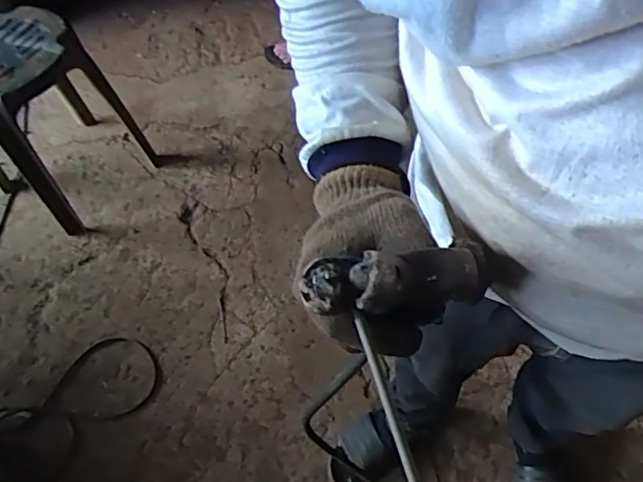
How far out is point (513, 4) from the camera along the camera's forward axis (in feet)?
0.711

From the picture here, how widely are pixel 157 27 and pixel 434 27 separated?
193.7 centimetres

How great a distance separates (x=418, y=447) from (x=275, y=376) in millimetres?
345

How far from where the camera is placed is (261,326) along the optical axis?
129.2cm

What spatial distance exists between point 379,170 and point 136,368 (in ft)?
3.493

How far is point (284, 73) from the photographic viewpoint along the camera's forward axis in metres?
1.769

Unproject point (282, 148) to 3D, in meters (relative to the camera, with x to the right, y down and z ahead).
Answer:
(-0.109, -0.269, 1.591)

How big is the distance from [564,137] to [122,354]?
1226 mm

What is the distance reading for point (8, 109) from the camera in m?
1.208

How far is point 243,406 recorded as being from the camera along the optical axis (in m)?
1.198

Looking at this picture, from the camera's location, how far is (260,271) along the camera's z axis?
137.7 cm

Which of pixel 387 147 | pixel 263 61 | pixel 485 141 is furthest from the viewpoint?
pixel 263 61

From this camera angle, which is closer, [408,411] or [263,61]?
[408,411]

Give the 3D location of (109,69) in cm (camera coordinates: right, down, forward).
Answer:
(-67.8, -55.1, 180.5)

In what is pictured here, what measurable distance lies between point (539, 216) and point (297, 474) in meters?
0.999

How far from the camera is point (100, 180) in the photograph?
156.6 centimetres

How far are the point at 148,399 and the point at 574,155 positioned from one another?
1163 millimetres

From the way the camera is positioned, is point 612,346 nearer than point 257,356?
Yes

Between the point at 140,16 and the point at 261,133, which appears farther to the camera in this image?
the point at 140,16

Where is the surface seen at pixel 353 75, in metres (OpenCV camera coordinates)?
(0.023, -0.115, 0.381)

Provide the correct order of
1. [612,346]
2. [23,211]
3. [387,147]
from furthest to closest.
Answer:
[23,211] → [387,147] → [612,346]

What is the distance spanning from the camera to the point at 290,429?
1.166 m

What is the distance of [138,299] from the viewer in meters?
1.358
